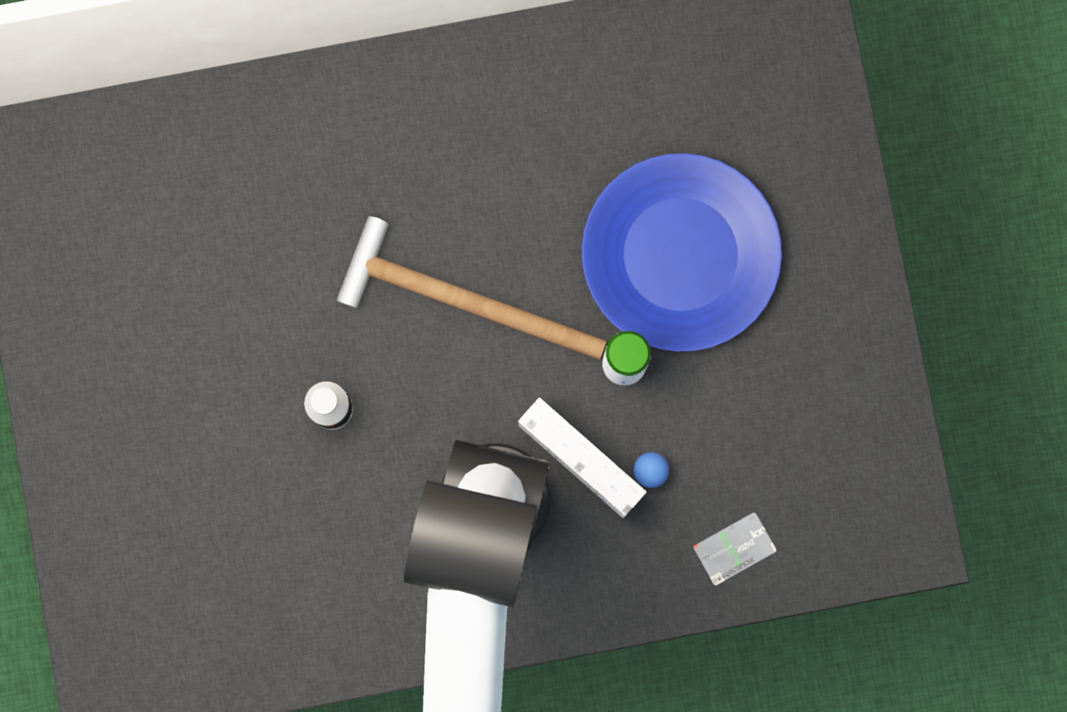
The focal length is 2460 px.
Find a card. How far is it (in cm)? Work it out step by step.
Location: (734, 549)
Opposite edges: (704, 565), (765, 531)
Size in pixels = sqrt((765 - 704)**2 + (565 - 531)**2) = 70 px
Real size ~ 8.5 cm
Distance = focal length * real size / size in pixels = 2460 * 8.5 / 70 = 298.7 cm
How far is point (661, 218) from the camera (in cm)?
300.1
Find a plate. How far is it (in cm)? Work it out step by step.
Location: (682, 252)
Opposite edges: (594, 204), (769, 299)
Size in pixels = sqrt((769 - 594)**2 + (299 - 204)**2) = 199 px
Real size ~ 24.0 cm
Distance = focal length * real size / size in pixels = 2460 * 24.0 / 199 = 296.7 cm
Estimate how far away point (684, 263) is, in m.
2.996
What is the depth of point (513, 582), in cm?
236.3
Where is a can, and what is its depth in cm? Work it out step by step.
Location: (626, 358)
Opposite edges: (606, 347), (646, 368)
Size in pixels = sqrt((646 - 606)**2 + (368 - 347)**2) = 45 px
Real size ~ 5.2 cm
Distance = focal length * real size / size in pixels = 2460 * 5.2 / 45 = 284.3 cm
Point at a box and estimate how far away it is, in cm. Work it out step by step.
Location: (581, 458)
Opposite edges: (527, 410), (634, 505)
Size in pixels = sqrt((634 - 527)**2 + (505 - 410)**2) = 143 px
Real size ~ 16.8 cm
Distance = focal length * real size / size in pixels = 2460 * 16.8 / 143 = 289.0 cm
